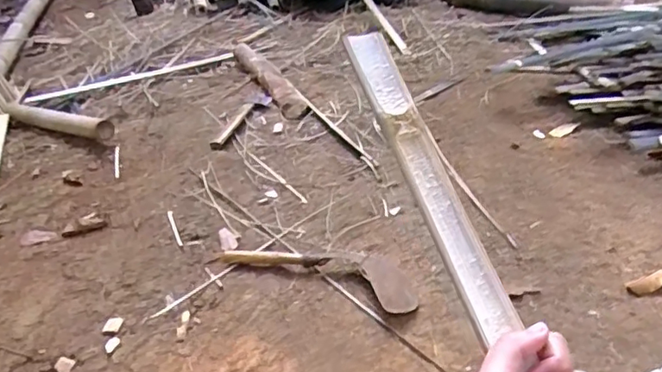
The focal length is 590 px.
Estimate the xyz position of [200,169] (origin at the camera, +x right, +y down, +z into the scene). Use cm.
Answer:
(-33.8, -4.3, 154.4)

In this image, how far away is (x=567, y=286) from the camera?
3.482 ft

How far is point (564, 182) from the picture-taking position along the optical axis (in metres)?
1.31

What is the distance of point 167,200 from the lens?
1.43 m

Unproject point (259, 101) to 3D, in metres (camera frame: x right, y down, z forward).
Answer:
(-0.221, -0.260, 1.833)

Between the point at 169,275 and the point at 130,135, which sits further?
the point at 130,135

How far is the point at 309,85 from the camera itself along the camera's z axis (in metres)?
1.97

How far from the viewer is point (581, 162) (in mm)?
1392

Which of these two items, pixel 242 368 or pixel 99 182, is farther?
pixel 99 182

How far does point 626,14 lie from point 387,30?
0.82 metres

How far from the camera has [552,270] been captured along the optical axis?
1098 mm

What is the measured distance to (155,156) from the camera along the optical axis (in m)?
1.64

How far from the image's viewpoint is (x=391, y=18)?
7.812ft

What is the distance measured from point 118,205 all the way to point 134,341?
512mm

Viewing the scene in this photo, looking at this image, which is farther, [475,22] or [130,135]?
[475,22]

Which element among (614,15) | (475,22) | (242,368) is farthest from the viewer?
(475,22)

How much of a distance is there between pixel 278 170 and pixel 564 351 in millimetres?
1177

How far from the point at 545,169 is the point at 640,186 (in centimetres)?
19.9

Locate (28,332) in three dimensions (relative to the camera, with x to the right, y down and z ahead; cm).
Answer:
(-54.4, 26.4, 107.0)

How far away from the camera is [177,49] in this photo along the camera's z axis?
2307mm

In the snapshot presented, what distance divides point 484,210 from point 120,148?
103.0 cm

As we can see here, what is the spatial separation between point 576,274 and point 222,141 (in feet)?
3.26

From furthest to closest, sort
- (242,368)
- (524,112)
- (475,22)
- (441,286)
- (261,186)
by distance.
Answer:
(475,22), (524,112), (261,186), (441,286), (242,368)
